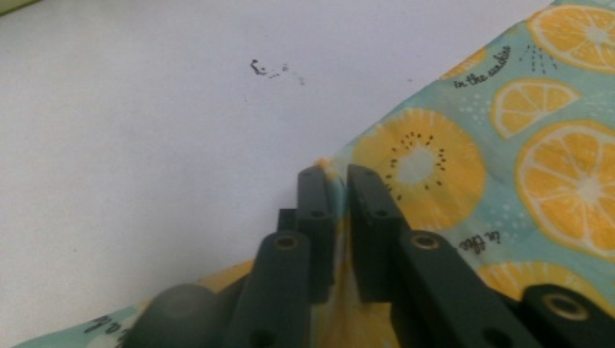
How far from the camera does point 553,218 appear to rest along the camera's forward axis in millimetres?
89

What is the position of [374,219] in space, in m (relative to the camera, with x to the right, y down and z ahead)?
(0.016, 0.010, 0.073)

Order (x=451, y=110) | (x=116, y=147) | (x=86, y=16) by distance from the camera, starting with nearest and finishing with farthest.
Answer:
(x=451, y=110)
(x=116, y=147)
(x=86, y=16)

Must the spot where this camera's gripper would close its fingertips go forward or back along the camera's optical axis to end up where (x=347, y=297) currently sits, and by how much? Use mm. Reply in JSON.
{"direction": "back", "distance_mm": 31}

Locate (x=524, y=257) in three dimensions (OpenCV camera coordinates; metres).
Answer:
(0.059, 0.022, 0.085)

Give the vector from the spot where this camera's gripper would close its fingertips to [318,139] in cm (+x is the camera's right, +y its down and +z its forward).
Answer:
(-0.4, -2.2, 1.4)

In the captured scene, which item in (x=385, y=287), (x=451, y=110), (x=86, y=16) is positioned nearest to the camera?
(x=385, y=287)

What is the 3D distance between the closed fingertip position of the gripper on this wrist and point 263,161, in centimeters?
3.1

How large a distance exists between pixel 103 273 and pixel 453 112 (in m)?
0.128

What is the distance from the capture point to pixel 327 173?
0.100 metres

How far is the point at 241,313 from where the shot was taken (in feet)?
0.165

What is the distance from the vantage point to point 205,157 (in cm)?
12.5

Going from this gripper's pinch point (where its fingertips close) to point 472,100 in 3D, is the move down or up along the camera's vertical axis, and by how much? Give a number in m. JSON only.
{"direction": "up", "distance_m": 0.033}

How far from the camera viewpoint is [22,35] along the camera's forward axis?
0.168 m

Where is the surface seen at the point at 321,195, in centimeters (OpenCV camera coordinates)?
(0.4, 0.5, 8.5)

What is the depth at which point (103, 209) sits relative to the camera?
11.6cm

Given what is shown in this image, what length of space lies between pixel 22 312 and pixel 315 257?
99 millimetres

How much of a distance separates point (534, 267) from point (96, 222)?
0.463ft

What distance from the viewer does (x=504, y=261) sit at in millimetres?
85

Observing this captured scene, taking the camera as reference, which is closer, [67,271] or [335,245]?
[335,245]

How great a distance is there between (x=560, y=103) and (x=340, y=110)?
76mm

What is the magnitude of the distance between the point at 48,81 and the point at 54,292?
0.104 m

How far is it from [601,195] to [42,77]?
235 mm

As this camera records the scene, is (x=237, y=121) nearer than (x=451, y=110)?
No

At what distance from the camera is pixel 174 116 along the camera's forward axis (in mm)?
137

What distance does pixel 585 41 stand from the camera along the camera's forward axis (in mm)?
134

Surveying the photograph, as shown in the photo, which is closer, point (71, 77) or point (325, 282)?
point (325, 282)
